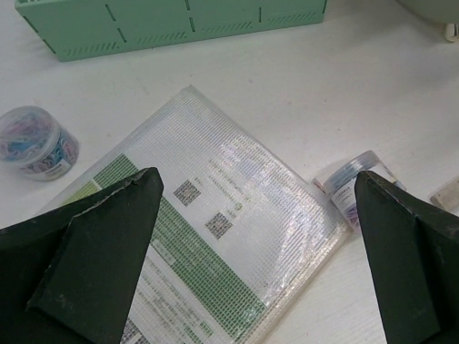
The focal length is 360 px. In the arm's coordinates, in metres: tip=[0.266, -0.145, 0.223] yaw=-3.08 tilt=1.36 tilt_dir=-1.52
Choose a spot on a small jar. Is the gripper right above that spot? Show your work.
Small jar: at (343, 185)
Going straight down, the gripper lands at: (254, 256)
Offset right in the image ≈ 0.078 m
Offset up in the image ≈ 0.056 m
Image right, in the arm's axes = (cos(yaw), sin(yaw)) = (cos(-3.08), sin(-3.08)) = (-0.998, -0.062)
Image up, in the arm's axes = (-sin(yaw), cos(yaw)) = (0.062, -0.998)
Move = offset right × image right + offset up × image up = 0.078 × (-0.998, -0.062) + 0.056 × (0.062, -0.998) = (-0.074, -0.061) m
Target = tip + move = (0.266, -0.145) + (-0.074, -0.061) = (0.192, -0.206) m
Distance to move = √((-0.074)² + (-0.061)²) = 0.096 m
Lined up (within 0.02 m)? 0.096 ≥ 0.02, so no
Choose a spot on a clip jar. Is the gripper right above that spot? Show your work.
Clip jar: at (33, 142)
Going straight down, the gripper lands at: (254, 256)
Offset right in the image ≈ -0.207 m
Offset up in the image ≈ 0.092 m
Image right, in the arm's axes = (cos(yaw), sin(yaw)) = (cos(-3.08), sin(-3.08)) = (-0.998, -0.062)
Image up, in the arm's axes = (-sin(yaw), cos(yaw)) = (0.062, -0.998)
Move = offset right × image right + offset up × image up = -0.207 × (-0.998, -0.062) + 0.092 × (0.062, -0.998) = (0.212, -0.079) m
Target = tip + move = (0.266, -0.145) + (0.212, -0.079) = (0.478, -0.224) m
Distance to move = √(0.212² + (-0.079)²) = 0.226 m
Lined up (within 0.02 m)? 0.226 ≥ 0.02, so no
